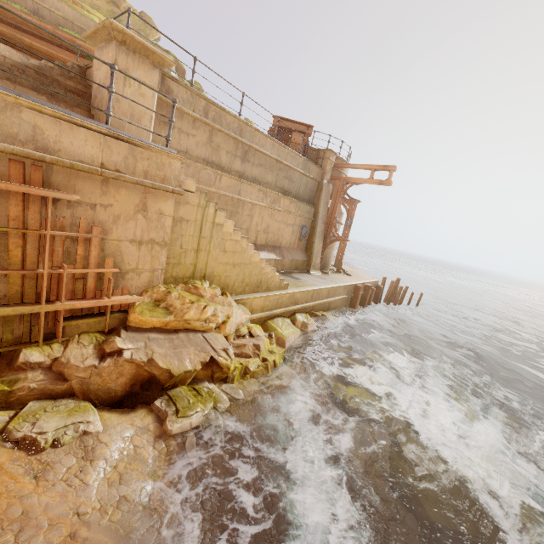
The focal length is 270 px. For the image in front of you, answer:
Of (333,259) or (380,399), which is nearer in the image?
(380,399)

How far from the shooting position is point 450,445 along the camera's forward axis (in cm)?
657

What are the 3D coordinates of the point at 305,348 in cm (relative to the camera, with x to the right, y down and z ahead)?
(135, 306, 1095)

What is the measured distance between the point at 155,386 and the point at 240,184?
8.04m

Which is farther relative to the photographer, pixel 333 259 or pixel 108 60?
pixel 333 259

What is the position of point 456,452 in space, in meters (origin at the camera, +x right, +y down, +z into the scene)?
(4.36, 4.28, 6.44)

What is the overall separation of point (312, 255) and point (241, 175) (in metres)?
6.63

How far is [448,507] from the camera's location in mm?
5020

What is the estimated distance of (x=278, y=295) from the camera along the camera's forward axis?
997 cm

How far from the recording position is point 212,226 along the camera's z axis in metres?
7.02

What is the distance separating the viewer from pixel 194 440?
16.0ft

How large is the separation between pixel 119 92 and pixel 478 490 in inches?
462

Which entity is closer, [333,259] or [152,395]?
[152,395]

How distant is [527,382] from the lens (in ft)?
43.9

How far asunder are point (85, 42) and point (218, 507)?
17.7 meters

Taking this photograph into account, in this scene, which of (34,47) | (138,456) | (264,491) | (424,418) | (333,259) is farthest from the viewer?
(333,259)

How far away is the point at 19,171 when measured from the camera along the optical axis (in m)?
3.95

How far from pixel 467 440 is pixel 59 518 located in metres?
8.58

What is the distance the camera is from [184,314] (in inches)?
250

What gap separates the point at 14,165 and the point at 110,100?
1.81 m

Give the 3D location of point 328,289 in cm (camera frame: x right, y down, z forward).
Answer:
(277, 85, 1331)

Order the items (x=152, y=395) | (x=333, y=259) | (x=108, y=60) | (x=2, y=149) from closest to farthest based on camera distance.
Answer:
(x=2, y=149), (x=152, y=395), (x=108, y=60), (x=333, y=259)

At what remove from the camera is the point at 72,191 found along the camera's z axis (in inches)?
177
